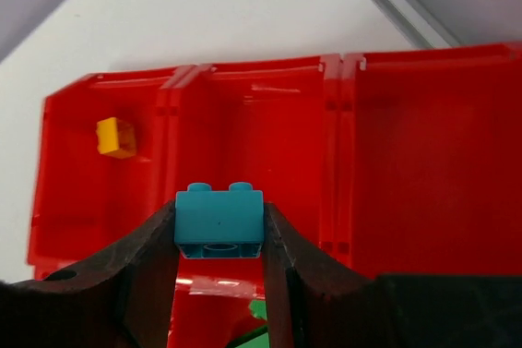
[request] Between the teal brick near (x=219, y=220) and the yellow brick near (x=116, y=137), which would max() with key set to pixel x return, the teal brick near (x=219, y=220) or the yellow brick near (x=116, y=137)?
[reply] the teal brick
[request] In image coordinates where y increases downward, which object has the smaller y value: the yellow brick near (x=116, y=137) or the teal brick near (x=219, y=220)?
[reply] the yellow brick
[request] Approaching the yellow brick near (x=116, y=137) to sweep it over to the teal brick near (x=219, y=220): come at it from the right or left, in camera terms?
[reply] left
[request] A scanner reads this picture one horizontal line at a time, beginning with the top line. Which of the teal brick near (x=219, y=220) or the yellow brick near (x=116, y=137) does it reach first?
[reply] the yellow brick
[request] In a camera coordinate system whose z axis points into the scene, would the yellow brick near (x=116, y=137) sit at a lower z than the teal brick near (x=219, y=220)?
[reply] no
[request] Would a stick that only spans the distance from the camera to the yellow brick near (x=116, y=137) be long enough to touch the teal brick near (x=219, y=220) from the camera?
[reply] yes
